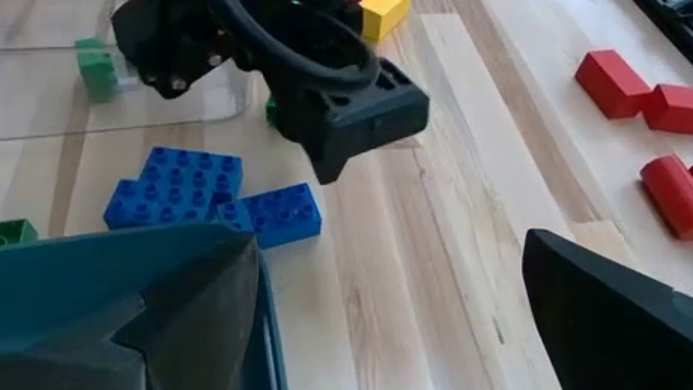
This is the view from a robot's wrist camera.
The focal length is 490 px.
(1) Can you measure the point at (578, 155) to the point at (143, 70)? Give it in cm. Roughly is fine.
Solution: about 34 centimetres
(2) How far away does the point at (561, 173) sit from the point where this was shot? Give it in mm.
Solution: about 393 millimetres
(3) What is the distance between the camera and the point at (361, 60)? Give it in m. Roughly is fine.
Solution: about 0.21 metres
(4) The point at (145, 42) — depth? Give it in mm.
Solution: about 209 millimetres
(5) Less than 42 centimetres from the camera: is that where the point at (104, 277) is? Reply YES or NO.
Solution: YES
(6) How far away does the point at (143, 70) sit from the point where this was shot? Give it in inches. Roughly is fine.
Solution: about 8 inches
